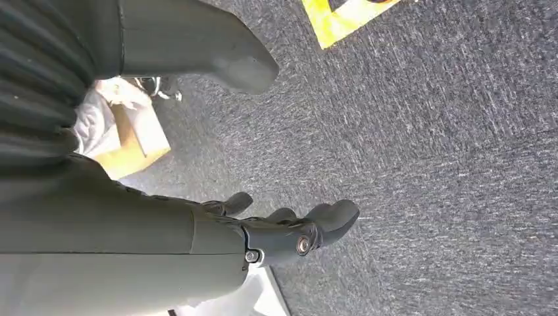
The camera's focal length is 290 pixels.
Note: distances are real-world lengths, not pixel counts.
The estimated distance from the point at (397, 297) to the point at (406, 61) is sixty-six centimetres.
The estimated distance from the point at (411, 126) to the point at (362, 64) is eighteen centimetres.
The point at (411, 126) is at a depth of sixty-three centimetres.
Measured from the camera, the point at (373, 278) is eighty-seven centimetres away.
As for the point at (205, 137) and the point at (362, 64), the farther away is the point at (205, 137).
